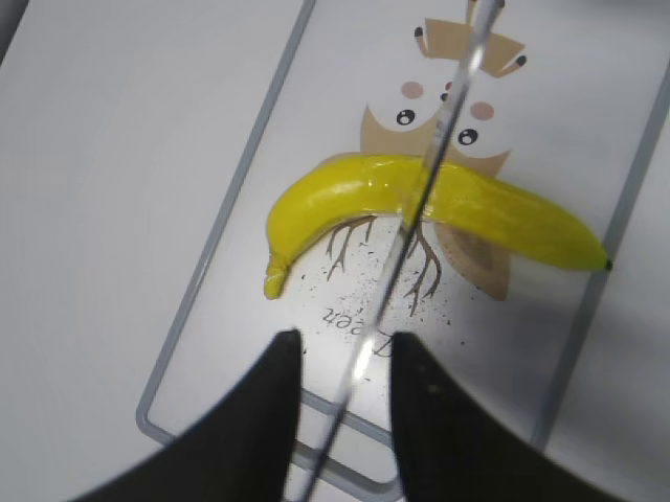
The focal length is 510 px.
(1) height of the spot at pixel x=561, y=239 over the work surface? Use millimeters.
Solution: Measured up from the work surface, the spot at pixel x=561, y=239 is at 34 mm.
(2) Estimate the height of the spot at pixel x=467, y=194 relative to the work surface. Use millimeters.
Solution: Measured up from the work surface, the spot at pixel x=467, y=194 is at 37 mm.
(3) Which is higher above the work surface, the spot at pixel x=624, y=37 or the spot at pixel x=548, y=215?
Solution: Of the spot at pixel x=624, y=37 and the spot at pixel x=548, y=215, the spot at pixel x=548, y=215 is higher.
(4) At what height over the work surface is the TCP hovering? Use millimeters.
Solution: To bring its tips level with the work surface, the hand must descend 187 mm.
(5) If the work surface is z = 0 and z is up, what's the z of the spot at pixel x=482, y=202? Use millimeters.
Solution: The spot at pixel x=482, y=202 is 36 mm above the work surface.
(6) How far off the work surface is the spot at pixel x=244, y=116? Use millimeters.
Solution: Relative to the work surface, the height of the spot at pixel x=244, y=116 is 0 mm.
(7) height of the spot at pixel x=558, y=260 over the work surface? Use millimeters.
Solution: Relative to the work surface, the height of the spot at pixel x=558, y=260 is 30 mm.
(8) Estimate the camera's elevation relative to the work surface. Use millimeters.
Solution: The camera is 307 mm above the work surface.
